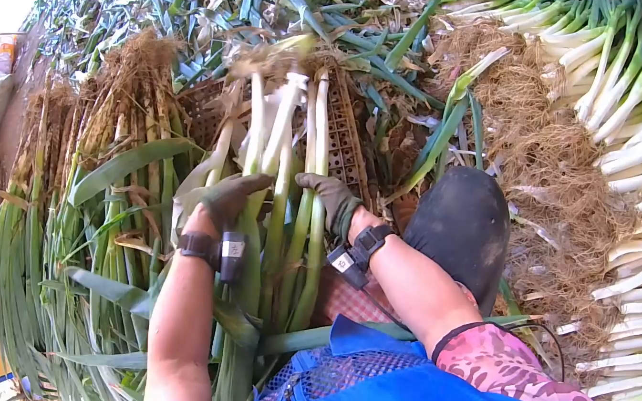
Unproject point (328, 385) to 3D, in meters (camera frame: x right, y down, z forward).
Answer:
(0.011, 0.167, 0.230)

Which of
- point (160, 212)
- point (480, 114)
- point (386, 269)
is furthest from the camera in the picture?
point (480, 114)

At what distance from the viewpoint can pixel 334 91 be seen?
24.51 inches

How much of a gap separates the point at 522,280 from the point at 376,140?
540mm

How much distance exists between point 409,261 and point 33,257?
0.930m

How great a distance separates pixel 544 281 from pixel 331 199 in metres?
0.567

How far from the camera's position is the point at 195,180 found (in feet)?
1.789

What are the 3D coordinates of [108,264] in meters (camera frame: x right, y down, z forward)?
(-0.383, 0.107, 0.422)

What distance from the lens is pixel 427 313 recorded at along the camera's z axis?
322mm

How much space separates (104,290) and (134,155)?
0.259 m

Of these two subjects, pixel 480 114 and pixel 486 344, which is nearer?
pixel 486 344

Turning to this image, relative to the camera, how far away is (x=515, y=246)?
2.142 ft

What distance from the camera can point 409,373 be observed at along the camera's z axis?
8.58 inches

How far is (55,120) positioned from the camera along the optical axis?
57.4 centimetres

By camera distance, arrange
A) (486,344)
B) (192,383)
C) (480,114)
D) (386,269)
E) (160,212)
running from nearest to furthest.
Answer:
1. (486,344)
2. (192,383)
3. (386,269)
4. (160,212)
5. (480,114)

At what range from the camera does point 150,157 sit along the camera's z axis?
502 millimetres

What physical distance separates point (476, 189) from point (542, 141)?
355 mm

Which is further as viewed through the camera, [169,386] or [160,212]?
[160,212]

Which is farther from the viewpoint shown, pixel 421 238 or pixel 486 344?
pixel 421 238

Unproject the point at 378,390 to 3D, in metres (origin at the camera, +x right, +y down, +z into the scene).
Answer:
(0.052, 0.154, 0.203)

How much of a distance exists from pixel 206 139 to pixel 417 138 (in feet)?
1.945

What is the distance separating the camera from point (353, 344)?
0.983 ft

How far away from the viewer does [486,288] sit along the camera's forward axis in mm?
347
